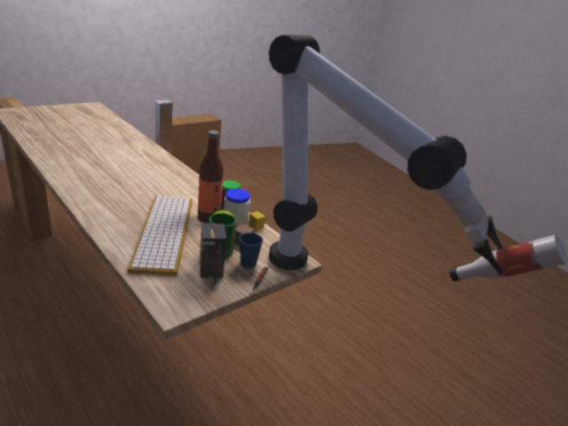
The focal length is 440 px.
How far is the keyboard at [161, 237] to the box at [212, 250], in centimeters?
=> My estimate is 24cm.
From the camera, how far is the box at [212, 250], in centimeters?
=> Looks like 114cm.
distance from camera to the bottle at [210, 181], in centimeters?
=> 136cm from the camera.
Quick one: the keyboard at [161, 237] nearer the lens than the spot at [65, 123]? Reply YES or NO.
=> YES
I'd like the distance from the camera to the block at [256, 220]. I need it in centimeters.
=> It's about 142cm away.
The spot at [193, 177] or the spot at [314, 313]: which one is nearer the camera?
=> The spot at [193, 177], it seems.
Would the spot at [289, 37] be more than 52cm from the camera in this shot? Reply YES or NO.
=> YES
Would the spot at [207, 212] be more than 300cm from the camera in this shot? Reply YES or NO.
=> NO
